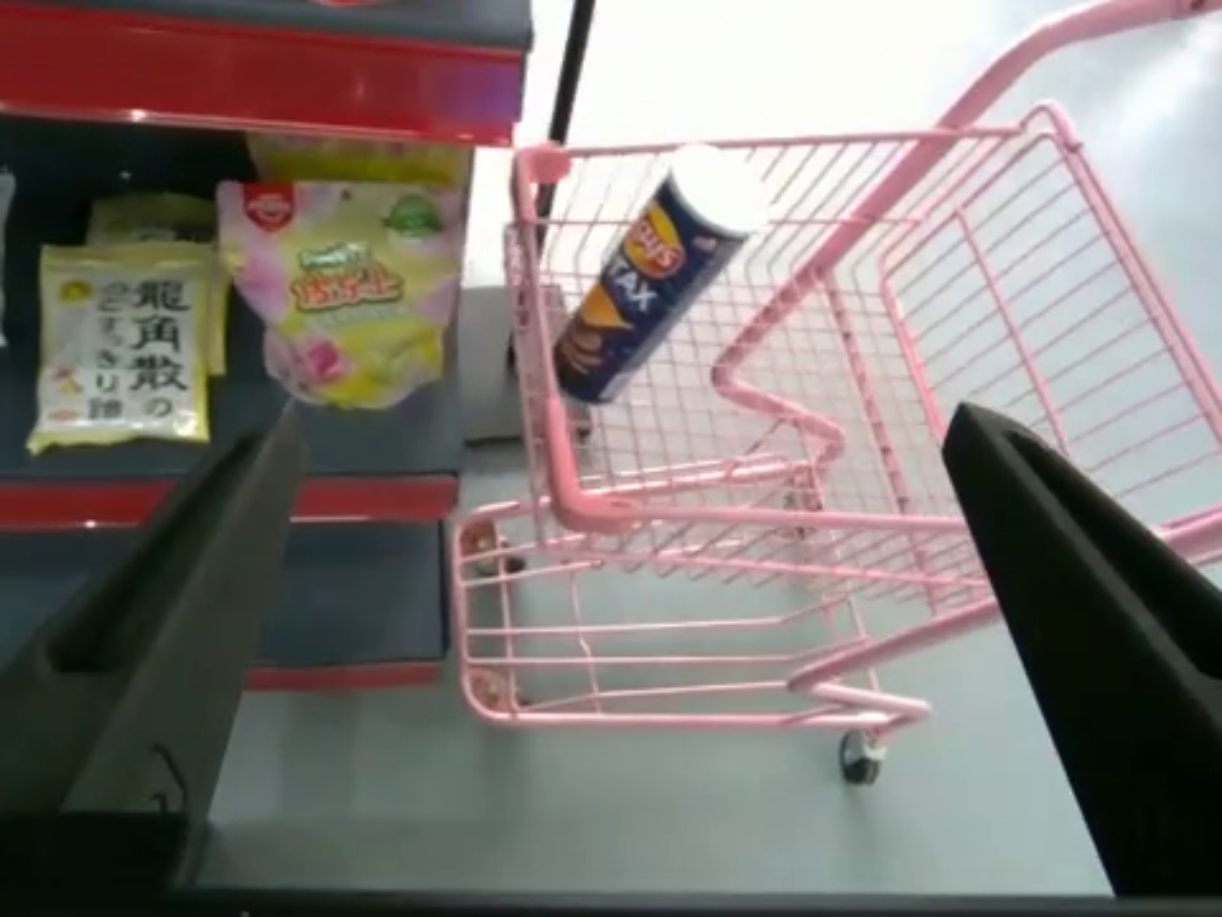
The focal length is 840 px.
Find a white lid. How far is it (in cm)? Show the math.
Pixel: (716, 182)
Opposite edges: (679, 148), (758, 227)
Size in pixels = sqrt((758 - 679)**2 + (227 - 148)**2) = 112 px
Real size ~ 6.6 cm
Distance from the camera = focal length * real size / size in pixels = 840 * 6.6 / 112 = 49.5 cm
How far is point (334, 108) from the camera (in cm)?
33.9
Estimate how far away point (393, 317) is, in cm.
63.4
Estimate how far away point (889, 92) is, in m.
2.026
